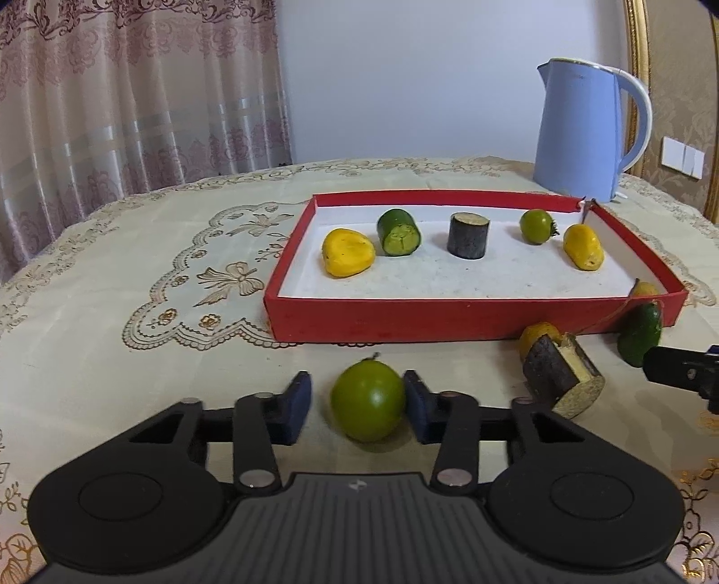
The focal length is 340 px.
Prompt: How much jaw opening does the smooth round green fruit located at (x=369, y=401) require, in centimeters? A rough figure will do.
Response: 3 cm.

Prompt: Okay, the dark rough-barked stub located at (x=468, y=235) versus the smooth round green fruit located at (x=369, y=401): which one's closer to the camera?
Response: The smooth round green fruit.

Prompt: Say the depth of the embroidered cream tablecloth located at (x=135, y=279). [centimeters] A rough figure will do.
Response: 29 cm.

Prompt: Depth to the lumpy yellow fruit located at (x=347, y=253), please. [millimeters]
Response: 251 mm.

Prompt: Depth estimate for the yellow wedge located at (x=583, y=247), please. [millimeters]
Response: 246 mm.

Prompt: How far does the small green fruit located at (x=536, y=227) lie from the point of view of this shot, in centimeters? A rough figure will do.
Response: 28 cm.

